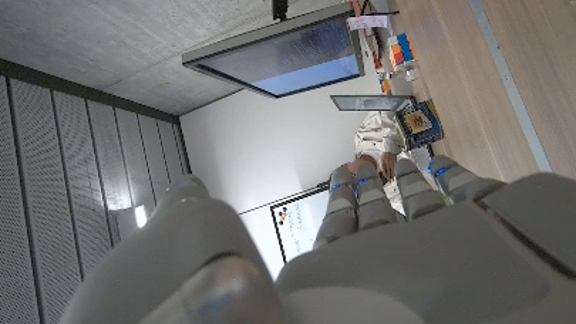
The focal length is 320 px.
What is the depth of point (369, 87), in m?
2.371
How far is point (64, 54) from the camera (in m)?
1.520
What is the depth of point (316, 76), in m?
0.990
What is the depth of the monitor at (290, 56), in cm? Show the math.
Actual size ≈ 35.3 cm
Edges: (216, 78), (357, 37)
Size in pixels = √((357 - 216)² + (78 - 37)²) = 147 px
Distance from the camera = focal length × actual size / size in pixels = 320 × 35.3 / 147 = 76.8 cm
